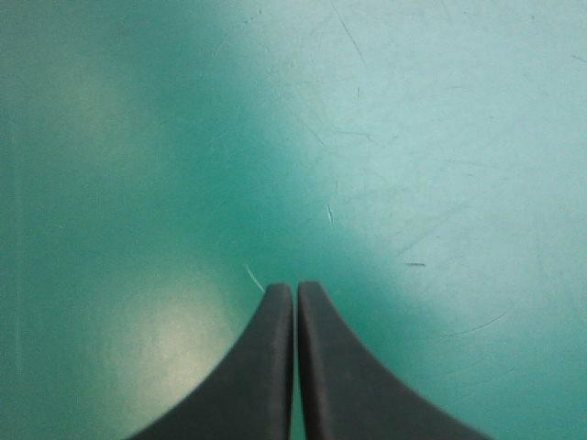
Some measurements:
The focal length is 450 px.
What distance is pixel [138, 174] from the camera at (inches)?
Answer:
Around 10.3 in
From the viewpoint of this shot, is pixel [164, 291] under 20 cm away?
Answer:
No
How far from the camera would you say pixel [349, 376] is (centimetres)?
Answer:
Around 7.4 cm
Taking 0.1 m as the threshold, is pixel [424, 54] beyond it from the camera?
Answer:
Yes
